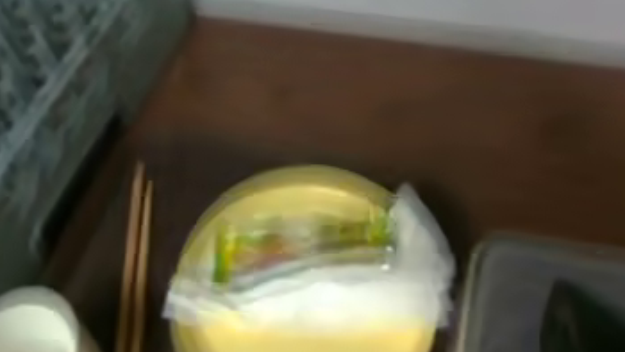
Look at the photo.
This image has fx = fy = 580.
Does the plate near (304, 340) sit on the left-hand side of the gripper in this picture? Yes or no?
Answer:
no
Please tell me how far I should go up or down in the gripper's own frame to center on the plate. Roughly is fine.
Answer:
down: 24 centimetres
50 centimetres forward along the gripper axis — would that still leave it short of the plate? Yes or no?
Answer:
no
